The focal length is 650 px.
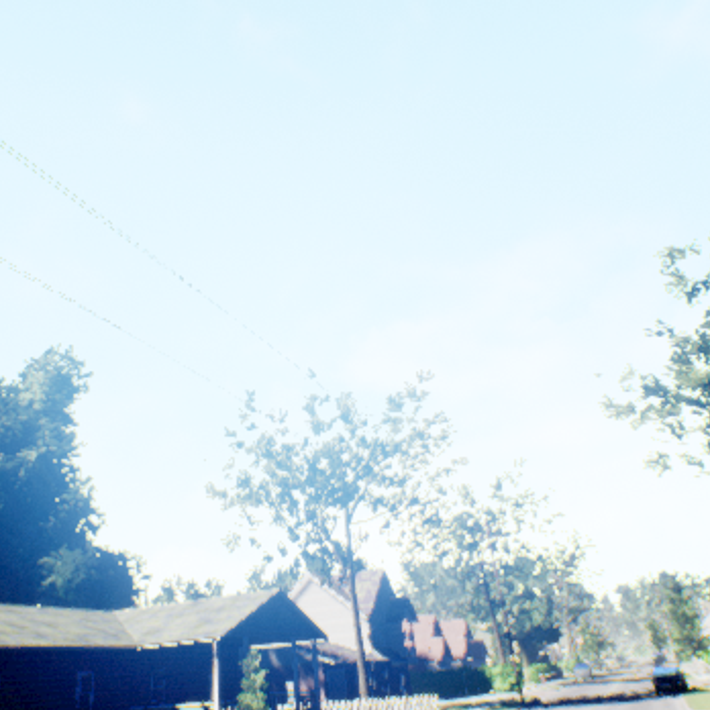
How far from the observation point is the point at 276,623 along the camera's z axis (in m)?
33.3

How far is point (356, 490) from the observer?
43501 millimetres

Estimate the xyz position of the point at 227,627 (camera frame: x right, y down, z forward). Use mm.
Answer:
(-5764, 11904, 28457)

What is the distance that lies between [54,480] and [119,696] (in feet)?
70.2

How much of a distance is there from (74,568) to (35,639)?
4618 centimetres

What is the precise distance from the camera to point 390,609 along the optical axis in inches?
2507

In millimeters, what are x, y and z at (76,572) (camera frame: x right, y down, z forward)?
(-28855, 22320, 65024)

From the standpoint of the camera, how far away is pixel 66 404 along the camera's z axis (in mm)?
49391

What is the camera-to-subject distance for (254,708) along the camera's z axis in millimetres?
23179

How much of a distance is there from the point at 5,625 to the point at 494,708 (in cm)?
2932

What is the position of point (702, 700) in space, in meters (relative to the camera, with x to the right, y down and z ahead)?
(17.33, 17.60, 35.74)

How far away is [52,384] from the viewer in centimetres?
4712

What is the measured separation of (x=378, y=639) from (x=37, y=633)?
130 feet

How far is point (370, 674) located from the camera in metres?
55.8

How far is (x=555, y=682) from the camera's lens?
243 ft

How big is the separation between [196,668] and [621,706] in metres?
22.7

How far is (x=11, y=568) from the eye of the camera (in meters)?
42.6

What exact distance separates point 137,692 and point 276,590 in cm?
775
